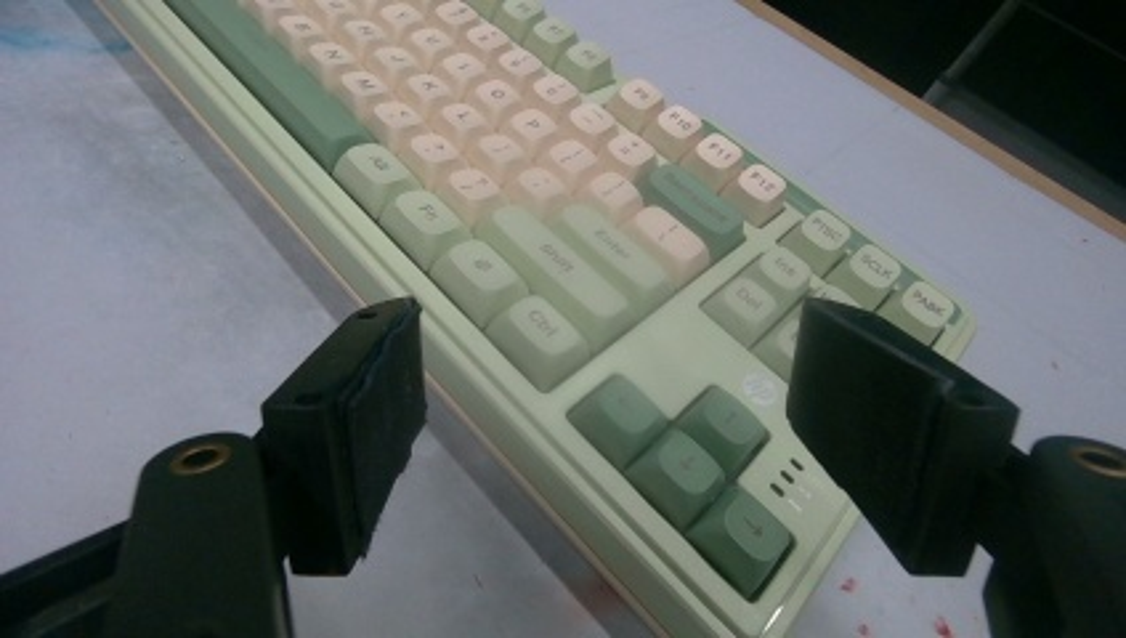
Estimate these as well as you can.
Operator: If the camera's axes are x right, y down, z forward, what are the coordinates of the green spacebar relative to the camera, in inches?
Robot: (-3.4, -2.9, 7.1)
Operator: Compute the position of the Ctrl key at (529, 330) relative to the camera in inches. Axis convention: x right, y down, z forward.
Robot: (-0.3, 0.1, 5.7)
